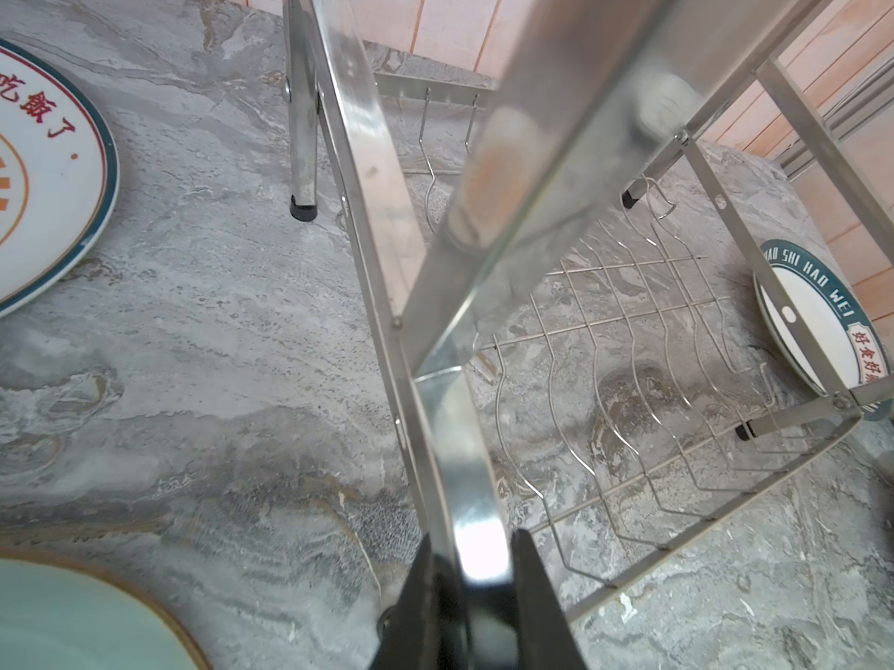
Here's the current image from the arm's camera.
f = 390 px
The hand-frame displacement from the fingertips to the pale green plate near 20,615 is 155 mm left, 52 mm down and 19 mm forward.
Only counting the approach direction, the rack near 610,402 is forward of the fingertip plane by 177 mm.
Along where the gripper points, the separation between its tips and the lettered plate near 20,141 is 163 mm.
The side offset from the fingertips to the lettered plate near 20,141 works out to 233 mm left.
To line up on the lettered plate near 20,141, the camera view shows the gripper should go up.
With the gripper as reference, the rack near 610,402 sits to the right.
